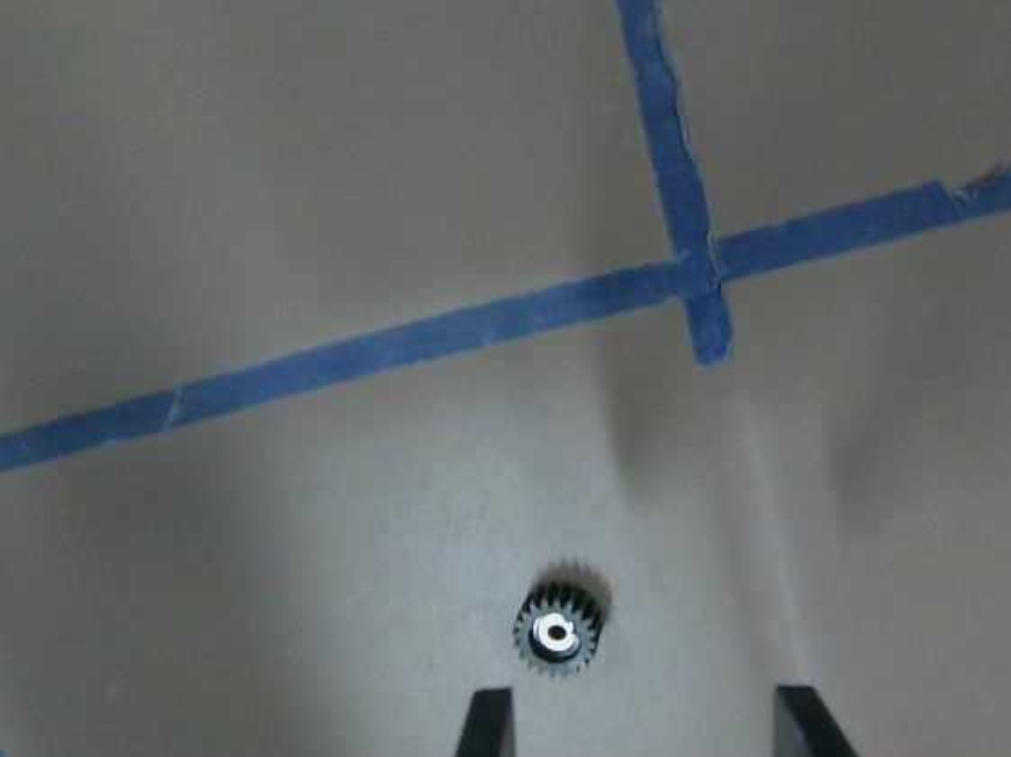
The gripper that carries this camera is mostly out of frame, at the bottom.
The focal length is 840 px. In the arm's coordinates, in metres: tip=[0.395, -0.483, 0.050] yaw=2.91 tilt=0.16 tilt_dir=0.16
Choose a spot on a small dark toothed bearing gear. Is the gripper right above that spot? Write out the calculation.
Small dark toothed bearing gear: at (559, 620)
Where the gripper would land: (658, 618)
Gap right in the image ≈ -0.025 m
Gap up in the image ≈ -0.001 m
Image right, in the arm's axes = (cos(yaw), sin(yaw)) = (cos(2.91), sin(2.91)) = (-0.973, 0.230)
Image up, in the arm's axes = (-sin(yaw), cos(yaw)) = (-0.230, -0.973)
Move = gap right × image right + gap up × image up = -0.025 × (-0.973, 0.230) + (-0.001) × (-0.230, -0.973) = (0.025, -0.005) m
Goal = tip + move = (0.395, -0.483) + (0.025, -0.005) = (0.420, -0.488) m
Distance to move = √(0.025² + (-0.005)²) = 0.025 m
Lined up (within 0.02 m)? 0.025 ≥ 0.02, so no
